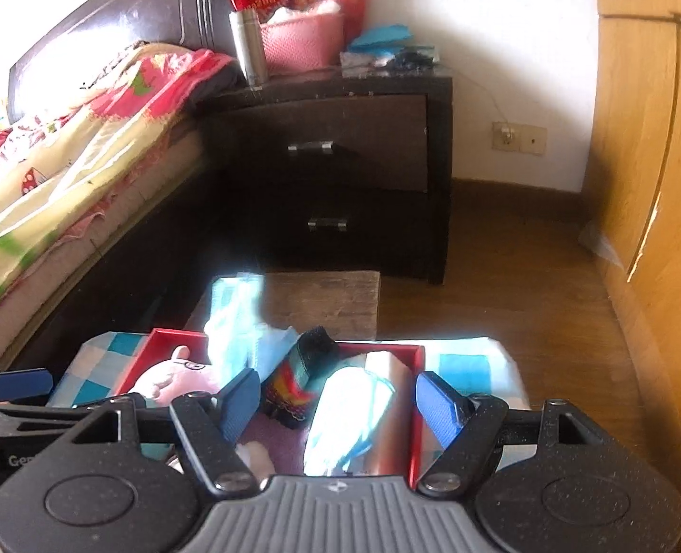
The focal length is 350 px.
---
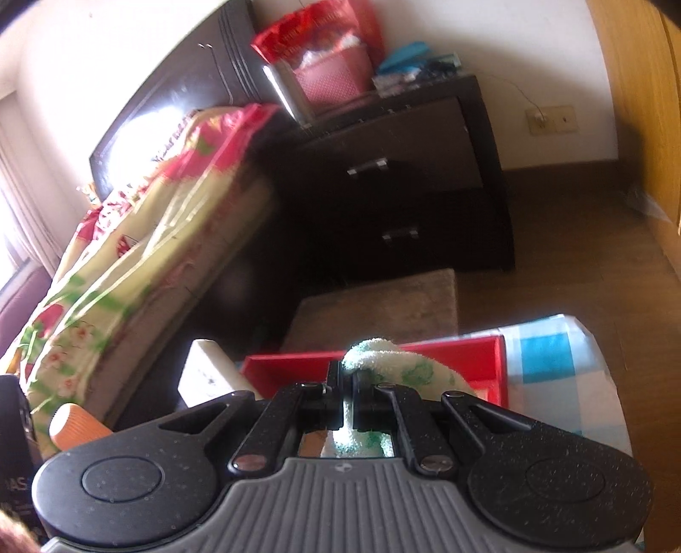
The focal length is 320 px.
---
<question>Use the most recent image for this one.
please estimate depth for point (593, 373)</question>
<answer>Approximately 21.8 cm.</answer>
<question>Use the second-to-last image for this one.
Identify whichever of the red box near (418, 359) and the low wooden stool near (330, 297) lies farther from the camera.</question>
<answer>The low wooden stool is the more distant one.</answer>
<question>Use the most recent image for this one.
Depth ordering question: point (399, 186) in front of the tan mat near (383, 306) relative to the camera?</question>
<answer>No.</answer>
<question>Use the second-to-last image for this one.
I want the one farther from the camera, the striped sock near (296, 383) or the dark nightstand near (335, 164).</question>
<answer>I think the dark nightstand.</answer>
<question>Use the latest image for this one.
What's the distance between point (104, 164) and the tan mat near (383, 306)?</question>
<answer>Somewhere around 184.8 cm.</answer>
